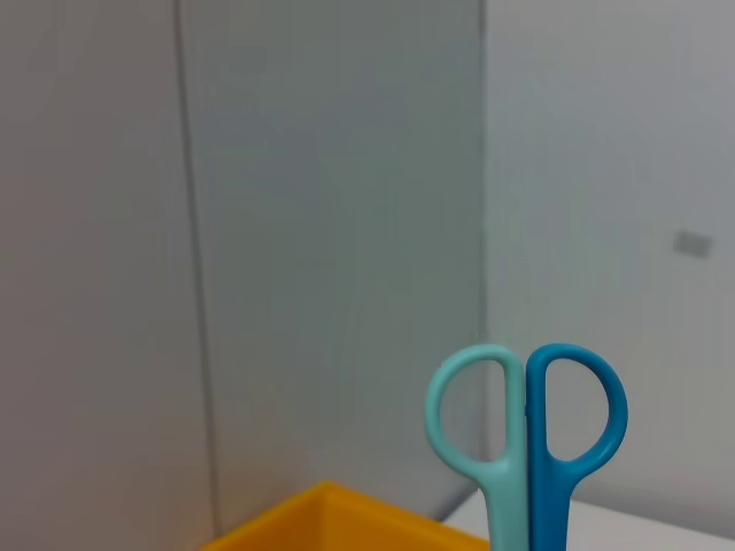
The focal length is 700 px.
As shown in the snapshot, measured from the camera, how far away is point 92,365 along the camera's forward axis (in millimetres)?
351

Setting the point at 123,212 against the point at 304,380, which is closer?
the point at 123,212

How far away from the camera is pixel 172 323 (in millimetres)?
391

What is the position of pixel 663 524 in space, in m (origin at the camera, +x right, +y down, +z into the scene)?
(0.283, 0.230, 0.660)

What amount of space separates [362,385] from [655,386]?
308mm

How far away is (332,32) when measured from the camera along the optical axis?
0.498 meters

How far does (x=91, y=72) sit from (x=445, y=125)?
1.240ft

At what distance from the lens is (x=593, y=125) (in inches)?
26.26

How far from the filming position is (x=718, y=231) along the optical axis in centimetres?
63.0

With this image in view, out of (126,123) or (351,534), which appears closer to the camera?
(126,123)

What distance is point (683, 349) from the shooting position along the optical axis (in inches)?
26.01

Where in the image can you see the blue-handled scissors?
[528, 441]

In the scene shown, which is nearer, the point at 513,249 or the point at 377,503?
the point at 377,503

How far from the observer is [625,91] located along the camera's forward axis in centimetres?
64.8

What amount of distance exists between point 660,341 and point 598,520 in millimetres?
180

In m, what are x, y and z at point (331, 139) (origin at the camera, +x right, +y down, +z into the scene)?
(-0.021, -0.100, 0.503)

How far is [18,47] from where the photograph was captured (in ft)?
1.019

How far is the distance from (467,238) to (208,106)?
368mm
